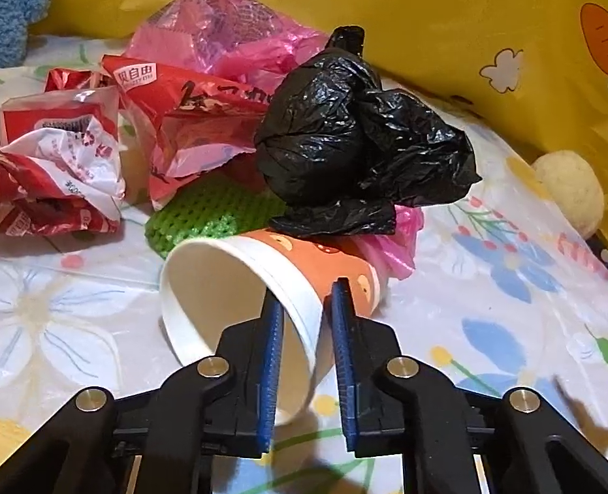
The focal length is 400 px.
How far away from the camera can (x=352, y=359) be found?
0.086 metres

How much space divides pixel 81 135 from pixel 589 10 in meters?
0.656

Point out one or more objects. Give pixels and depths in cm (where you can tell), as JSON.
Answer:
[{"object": "pink plastic bag", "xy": [222, 21], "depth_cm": 19.2}, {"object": "orange paper cup", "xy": [248, 295]}, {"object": "black plastic bag", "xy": [358, 139], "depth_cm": 14.3}]

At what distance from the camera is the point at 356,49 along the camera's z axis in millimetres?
177

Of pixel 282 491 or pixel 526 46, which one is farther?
pixel 526 46

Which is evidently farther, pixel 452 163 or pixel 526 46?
pixel 526 46

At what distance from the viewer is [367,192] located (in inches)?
6.07

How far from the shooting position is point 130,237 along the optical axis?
0.661 ft

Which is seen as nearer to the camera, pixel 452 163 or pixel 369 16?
pixel 452 163

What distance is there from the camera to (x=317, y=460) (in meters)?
0.145

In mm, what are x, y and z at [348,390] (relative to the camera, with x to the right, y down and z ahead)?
(9, 30, 78)

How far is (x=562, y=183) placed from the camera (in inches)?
17.91

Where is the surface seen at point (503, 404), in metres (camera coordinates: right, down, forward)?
(0.039, 0.033, 0.068)

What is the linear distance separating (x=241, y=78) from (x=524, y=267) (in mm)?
262

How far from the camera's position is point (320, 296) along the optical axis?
0.128 metres

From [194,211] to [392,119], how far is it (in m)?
0.113

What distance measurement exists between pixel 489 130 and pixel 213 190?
41.3cm

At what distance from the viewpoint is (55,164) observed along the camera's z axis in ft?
0.511
